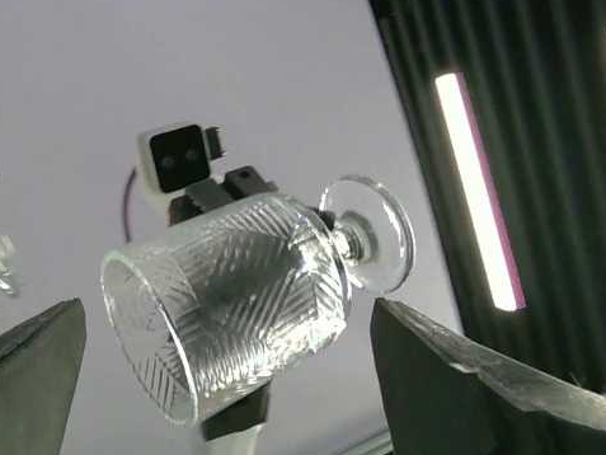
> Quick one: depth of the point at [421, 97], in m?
2.988 meters
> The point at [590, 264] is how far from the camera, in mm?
2316 millimeters
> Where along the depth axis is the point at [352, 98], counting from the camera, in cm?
92.3 centimeters
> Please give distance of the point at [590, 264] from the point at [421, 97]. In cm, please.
119.6 centimeters
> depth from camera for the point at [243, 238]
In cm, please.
17.8 centimeters
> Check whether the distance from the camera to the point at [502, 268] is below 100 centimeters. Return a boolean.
false
